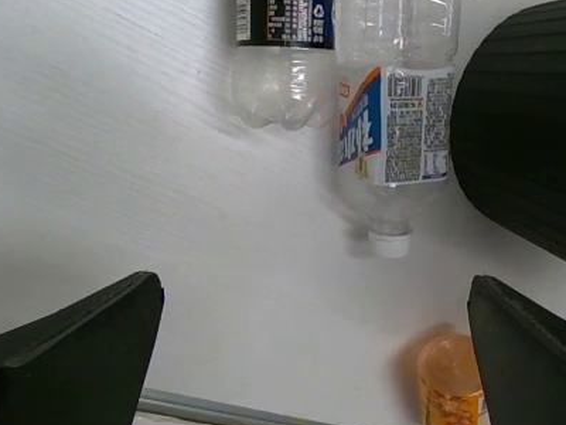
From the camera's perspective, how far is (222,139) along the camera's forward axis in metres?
0.363

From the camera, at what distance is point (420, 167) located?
1.123 feet

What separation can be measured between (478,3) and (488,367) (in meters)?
0.342

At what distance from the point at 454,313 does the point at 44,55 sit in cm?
36.2

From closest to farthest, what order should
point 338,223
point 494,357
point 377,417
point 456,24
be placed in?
point 494,357
point 456,24
point 338,223
point 377,417

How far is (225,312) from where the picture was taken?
1.304ft

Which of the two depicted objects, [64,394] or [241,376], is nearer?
[64,394]

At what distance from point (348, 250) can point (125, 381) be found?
11.82 inches

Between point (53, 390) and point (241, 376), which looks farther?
point (241, 376)

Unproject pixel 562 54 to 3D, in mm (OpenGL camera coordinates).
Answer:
(165, 94, -316)

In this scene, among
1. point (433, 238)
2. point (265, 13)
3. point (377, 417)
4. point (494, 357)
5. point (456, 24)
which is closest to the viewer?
point (494, 357)

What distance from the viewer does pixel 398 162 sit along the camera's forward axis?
337mm

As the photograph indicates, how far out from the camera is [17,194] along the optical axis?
1.095 ft

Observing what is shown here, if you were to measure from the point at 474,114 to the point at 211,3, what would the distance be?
194mm

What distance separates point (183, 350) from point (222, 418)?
0.223 ft

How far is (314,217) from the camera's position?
1.311 ft

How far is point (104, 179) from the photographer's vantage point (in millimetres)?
347

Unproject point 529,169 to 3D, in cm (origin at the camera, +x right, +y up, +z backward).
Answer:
(15.6, 2.7, -33.8)

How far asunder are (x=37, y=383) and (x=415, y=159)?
0.281 meters

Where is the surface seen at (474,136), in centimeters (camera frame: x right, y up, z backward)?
(13.8, 5.5, -39.1)

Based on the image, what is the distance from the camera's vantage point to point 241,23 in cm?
31.3

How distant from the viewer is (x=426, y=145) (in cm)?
33.9

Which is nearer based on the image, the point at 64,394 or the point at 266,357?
the point at 64,394
